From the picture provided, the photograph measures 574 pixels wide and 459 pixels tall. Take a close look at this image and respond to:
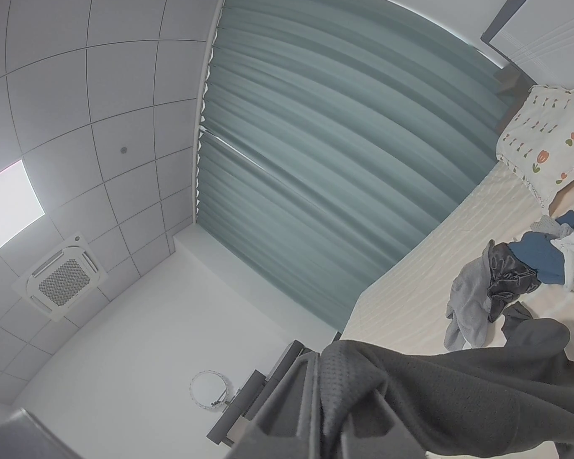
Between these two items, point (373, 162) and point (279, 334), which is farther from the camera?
point (279, 334)

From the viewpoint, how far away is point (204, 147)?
2.515 metres

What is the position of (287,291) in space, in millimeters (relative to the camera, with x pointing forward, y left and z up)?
(3116, 10, -901)

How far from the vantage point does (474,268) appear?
445 millimetres

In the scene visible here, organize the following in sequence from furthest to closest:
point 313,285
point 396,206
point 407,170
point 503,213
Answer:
point 313,285 → point 396,206 → point 407,170 → point 503,213

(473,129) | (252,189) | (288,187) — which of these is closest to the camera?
(473,129)

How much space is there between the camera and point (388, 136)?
137.1cm

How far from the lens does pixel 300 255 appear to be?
8.293ft

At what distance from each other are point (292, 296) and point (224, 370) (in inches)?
55.58

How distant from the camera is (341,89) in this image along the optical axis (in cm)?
138.8

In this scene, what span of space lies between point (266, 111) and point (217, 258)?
2241mm

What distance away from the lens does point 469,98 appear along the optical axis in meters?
0.946

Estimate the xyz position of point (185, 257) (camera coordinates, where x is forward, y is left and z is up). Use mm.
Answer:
(3376, 1647, -434)

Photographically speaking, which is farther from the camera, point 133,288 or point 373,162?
point 133,288

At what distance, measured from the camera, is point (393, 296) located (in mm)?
1134

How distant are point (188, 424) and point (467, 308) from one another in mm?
3251

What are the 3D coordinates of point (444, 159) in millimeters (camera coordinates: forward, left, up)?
(1214, -1060, 500)

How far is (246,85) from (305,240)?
5.435ft

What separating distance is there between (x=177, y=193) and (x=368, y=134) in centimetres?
248.3

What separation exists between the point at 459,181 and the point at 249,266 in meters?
2.904

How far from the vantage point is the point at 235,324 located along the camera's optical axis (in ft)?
9.564

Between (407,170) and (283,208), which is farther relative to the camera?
(283,208)

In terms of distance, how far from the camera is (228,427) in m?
1.842
